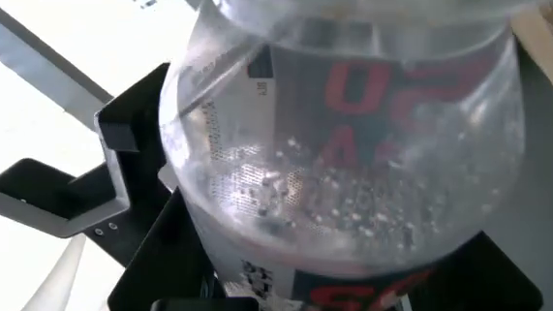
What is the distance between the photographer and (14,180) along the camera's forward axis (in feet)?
0.879

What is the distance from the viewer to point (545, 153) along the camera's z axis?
1461mm

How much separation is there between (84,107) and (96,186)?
136.1 cm

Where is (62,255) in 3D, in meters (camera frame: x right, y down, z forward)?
(-0.944, 0.440, 1.362)

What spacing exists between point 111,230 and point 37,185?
0.082m

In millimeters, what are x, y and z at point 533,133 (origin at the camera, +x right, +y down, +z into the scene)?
(1271, -110, 1581)

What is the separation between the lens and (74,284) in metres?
1.308

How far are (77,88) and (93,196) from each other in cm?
133.1

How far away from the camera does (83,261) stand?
1.342 meters

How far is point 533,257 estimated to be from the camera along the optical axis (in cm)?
118.9

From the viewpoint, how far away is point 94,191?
283 mm

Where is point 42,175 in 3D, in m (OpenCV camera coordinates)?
(-0.215, 0.019, 0.284)

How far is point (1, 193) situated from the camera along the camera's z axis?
25.7cm

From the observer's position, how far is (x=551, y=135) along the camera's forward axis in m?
1.510

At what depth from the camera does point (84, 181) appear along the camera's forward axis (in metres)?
0.284
